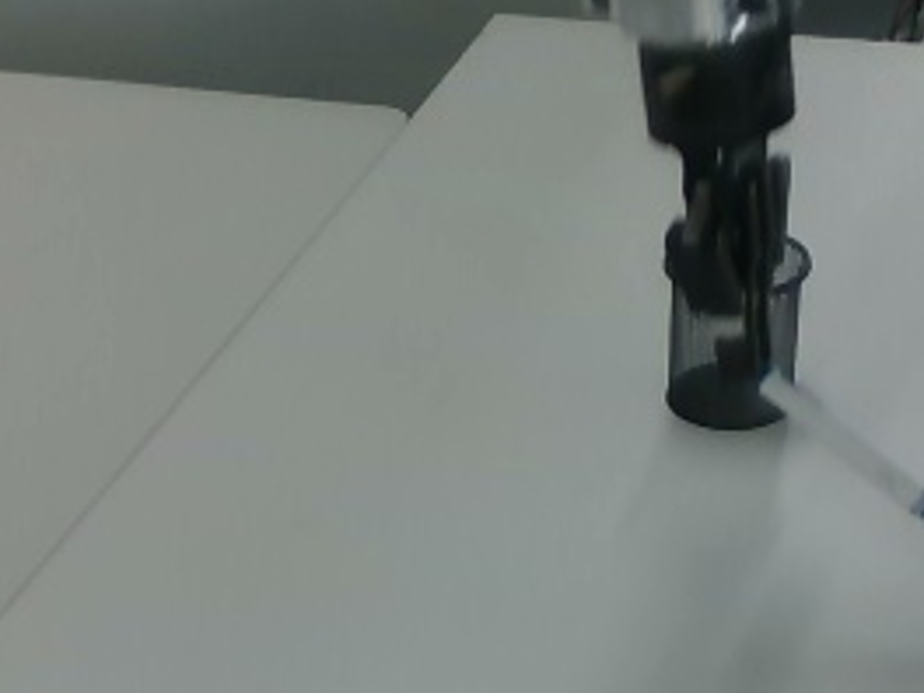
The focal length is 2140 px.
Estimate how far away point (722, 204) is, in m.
1.05
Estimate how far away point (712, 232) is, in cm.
103.6
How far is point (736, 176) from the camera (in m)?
1.06
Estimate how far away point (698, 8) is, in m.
1.01
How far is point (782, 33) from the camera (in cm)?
104.9
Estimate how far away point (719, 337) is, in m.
1.10
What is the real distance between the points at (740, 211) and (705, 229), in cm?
4.1
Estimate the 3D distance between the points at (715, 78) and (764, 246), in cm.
10.9
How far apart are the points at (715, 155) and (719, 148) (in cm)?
0.4
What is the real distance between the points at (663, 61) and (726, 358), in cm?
16.0
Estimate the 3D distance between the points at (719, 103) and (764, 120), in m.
0.03
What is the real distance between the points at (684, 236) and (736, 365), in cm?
9.4
